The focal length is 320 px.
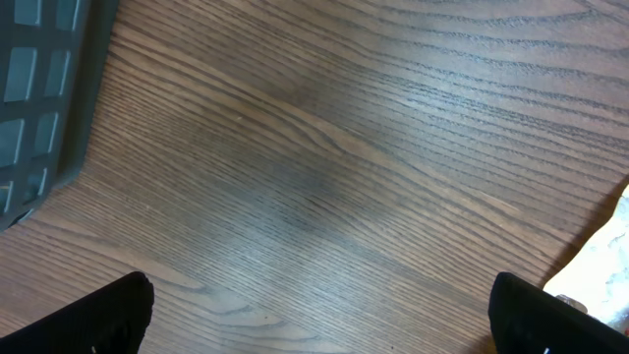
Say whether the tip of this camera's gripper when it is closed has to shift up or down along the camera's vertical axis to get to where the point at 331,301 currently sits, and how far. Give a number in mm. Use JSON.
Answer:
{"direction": "down", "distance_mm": 64}

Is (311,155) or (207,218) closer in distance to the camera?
(311,155)

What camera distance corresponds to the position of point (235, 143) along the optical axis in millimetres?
228

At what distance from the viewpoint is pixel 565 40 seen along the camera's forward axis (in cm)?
19.0

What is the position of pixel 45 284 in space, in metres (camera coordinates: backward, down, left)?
(-0.282, 0.095, 0.241)

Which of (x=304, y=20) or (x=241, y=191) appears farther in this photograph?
(x=241, y=191)

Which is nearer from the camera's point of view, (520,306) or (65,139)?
(520,306)

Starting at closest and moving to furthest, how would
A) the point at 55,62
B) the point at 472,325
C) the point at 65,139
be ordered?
1. the point at 55,62
2. the point at 65,139
3. the point at 472,325

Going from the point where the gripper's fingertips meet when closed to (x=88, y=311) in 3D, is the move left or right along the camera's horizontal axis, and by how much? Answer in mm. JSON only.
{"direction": "left", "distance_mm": 52}

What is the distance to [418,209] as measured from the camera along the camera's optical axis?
0.23 metres

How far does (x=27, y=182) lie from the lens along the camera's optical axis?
0.18 metres

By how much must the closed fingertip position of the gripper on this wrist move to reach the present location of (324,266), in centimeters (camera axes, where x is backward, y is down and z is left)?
(-15.1, 3.5, -0.8)

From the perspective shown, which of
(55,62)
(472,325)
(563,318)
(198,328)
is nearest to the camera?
(563,318)

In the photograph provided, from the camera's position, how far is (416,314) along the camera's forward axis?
0.25 metres

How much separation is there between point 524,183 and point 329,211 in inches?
5.27

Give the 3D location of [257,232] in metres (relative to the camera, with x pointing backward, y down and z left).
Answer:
(-0.244, 0.042, 0.045)

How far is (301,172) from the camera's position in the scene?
0.23 meters

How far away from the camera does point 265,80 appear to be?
0.21 m

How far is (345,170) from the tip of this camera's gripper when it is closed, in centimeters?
13.7

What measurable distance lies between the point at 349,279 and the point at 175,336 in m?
0.17

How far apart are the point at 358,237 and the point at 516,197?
11.2 centimetres

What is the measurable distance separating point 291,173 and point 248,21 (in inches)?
4.11

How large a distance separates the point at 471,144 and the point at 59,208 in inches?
12.62

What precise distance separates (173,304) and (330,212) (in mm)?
161

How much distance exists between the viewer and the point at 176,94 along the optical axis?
22.3cm

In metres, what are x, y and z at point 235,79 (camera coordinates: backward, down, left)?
(-0.216, -0.067, 0.054)

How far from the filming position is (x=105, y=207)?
25.4 cm
